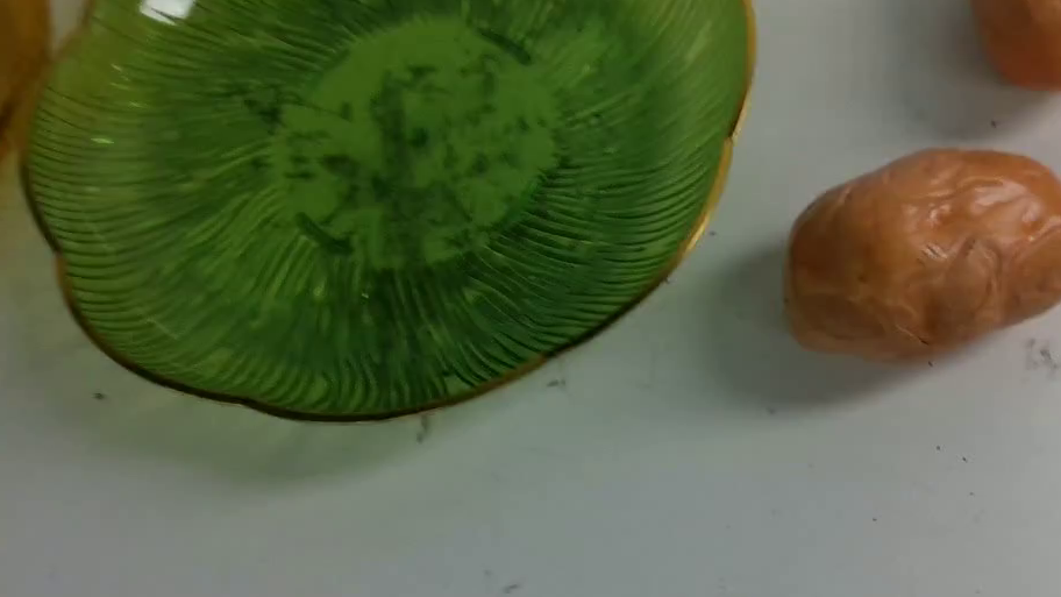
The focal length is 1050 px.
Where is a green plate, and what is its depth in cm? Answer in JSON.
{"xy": [378, 190], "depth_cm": 39.2}
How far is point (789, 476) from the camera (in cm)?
34.9
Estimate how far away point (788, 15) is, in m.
0.411
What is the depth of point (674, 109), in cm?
38.1
